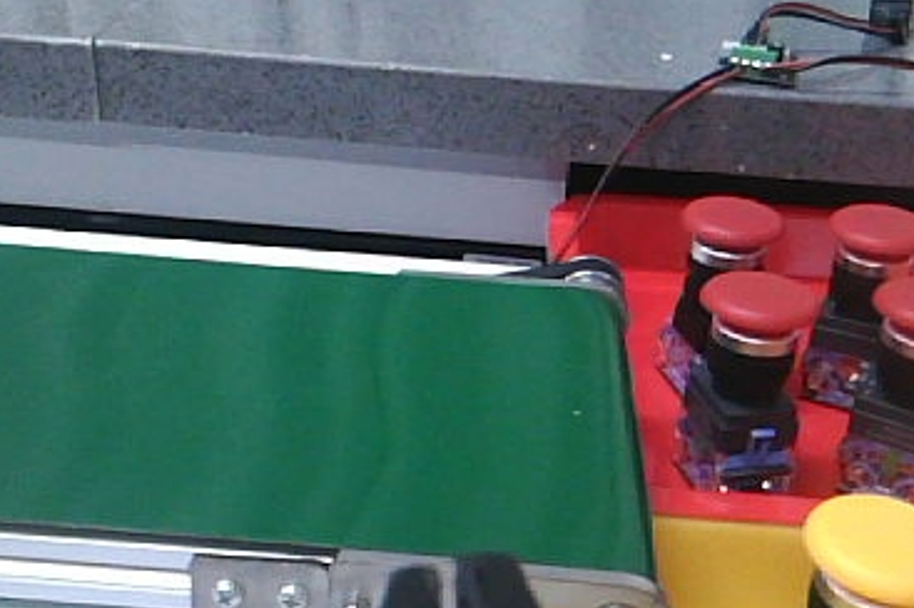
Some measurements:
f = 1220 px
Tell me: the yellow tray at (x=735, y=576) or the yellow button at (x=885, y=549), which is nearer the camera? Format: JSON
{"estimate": "yellow button"}
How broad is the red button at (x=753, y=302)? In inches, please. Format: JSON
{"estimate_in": 1.4}
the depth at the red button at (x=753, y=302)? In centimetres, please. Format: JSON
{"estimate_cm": 39.7}
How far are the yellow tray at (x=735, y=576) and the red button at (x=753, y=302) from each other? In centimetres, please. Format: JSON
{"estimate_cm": 8.7}
